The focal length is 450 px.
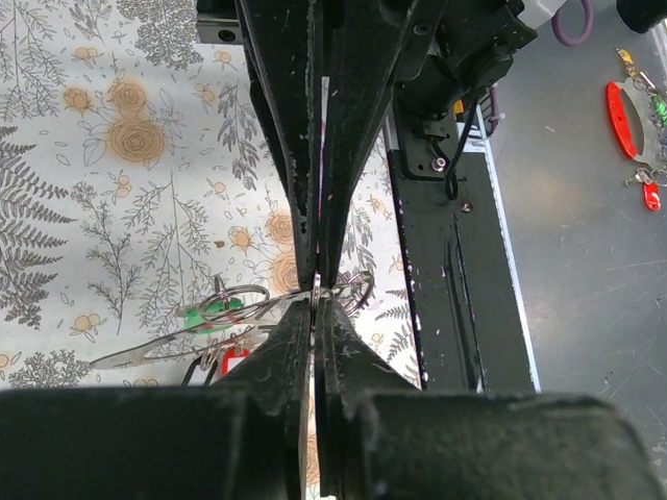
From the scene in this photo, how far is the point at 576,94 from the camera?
598 millimetres

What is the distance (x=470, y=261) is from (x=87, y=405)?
1.468 feet

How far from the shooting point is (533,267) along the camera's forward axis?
48.2 cm

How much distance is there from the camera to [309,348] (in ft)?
0.328

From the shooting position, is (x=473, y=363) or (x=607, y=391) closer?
(x=473, y=363)

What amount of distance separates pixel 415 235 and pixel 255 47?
1.155ft

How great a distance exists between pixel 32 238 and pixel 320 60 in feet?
1.005

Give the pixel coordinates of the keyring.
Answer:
(360, 284)

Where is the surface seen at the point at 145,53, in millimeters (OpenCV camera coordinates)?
(-167, -174, 392)

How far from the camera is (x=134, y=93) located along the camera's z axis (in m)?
0.379

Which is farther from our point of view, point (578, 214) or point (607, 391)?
point (578, 214)

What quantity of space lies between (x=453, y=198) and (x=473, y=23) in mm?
162

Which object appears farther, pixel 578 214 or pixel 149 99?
pixel 578 214

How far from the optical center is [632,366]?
1.619ft

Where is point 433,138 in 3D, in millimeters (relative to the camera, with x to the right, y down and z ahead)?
(104, -117, 470)

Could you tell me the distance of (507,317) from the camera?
44.8 centimetres

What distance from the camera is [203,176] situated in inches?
14.95

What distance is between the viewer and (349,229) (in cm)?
41.6
